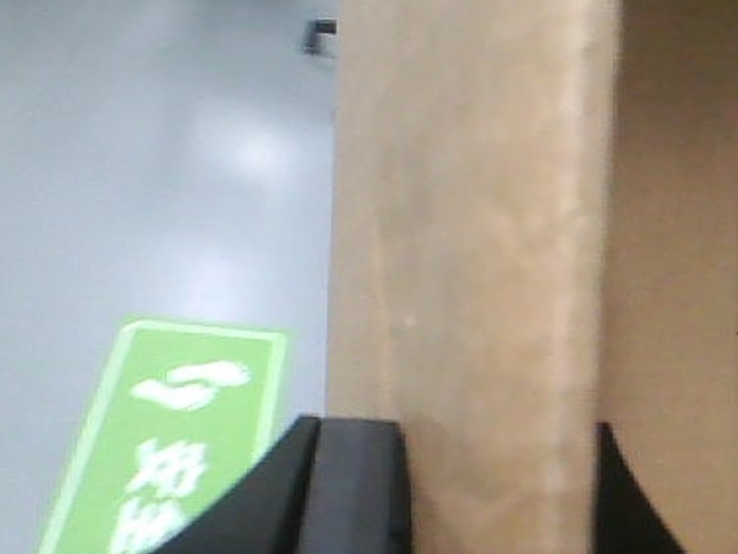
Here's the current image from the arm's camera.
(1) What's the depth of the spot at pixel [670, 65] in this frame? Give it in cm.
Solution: Depth: 32.2cm.
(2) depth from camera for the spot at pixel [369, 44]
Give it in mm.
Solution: Its depth is about 184mm.
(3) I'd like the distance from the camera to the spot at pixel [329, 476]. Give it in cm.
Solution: I'd estimate 10.3cm.
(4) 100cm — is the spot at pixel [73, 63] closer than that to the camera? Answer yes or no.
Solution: No
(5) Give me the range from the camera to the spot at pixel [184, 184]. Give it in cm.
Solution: That's 203.4cm.
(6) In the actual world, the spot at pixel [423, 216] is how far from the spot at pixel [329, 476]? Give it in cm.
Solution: They're about 3.4cm apart.
